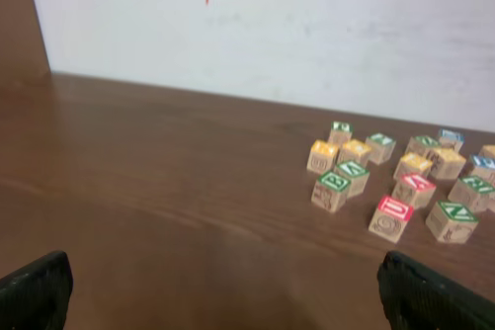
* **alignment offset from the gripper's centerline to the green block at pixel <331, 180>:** Right by 12 centimetres, down by 11 centimetres.
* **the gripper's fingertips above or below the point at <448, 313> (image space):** Above.
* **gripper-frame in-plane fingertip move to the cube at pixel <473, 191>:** Right by 28 centimetres, down by 12 centimetres.
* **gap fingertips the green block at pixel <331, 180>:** 29 centimetres.
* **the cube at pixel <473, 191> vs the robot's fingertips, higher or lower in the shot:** Higher.
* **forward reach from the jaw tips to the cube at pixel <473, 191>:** 23 centimetres.
